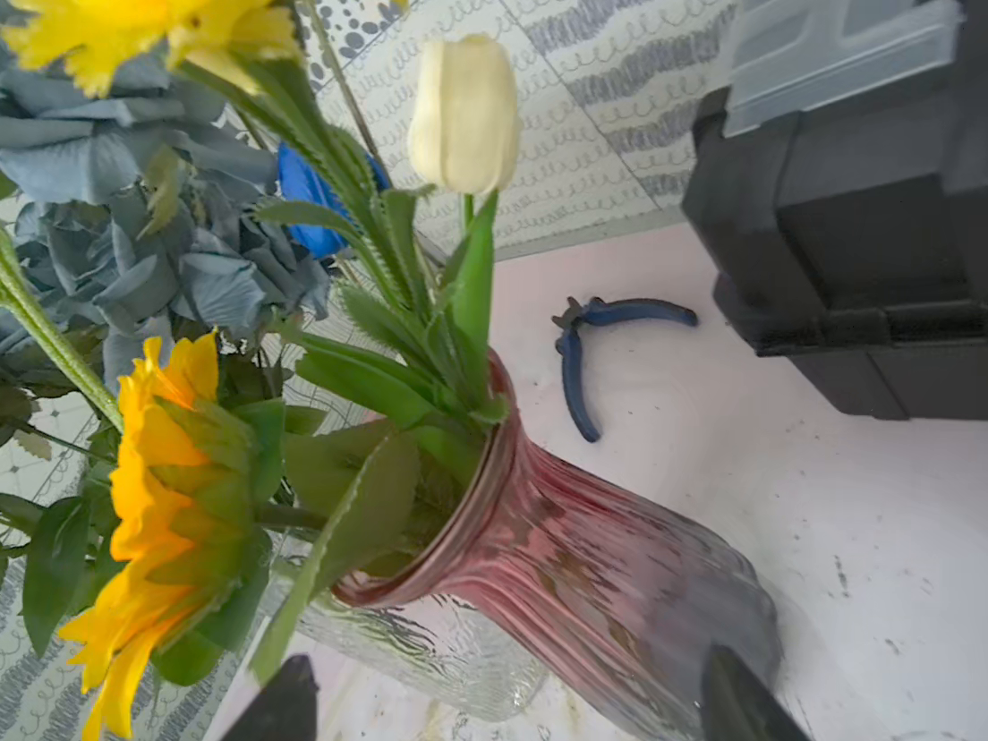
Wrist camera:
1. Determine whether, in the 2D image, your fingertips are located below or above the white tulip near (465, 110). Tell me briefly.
The fingertips appear below the white tulip near (465, 110) in the 2D image.
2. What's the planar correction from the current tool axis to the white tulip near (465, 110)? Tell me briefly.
You'd move 11 mm to the left and 66 mm up.
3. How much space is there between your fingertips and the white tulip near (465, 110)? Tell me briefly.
About 130 mm straight-line.
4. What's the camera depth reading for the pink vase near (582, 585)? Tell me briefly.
Its depth is about 236 mm.
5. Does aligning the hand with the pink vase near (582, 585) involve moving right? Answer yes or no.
Yes.
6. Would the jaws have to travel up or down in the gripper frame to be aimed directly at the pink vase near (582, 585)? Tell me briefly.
You'd move down.
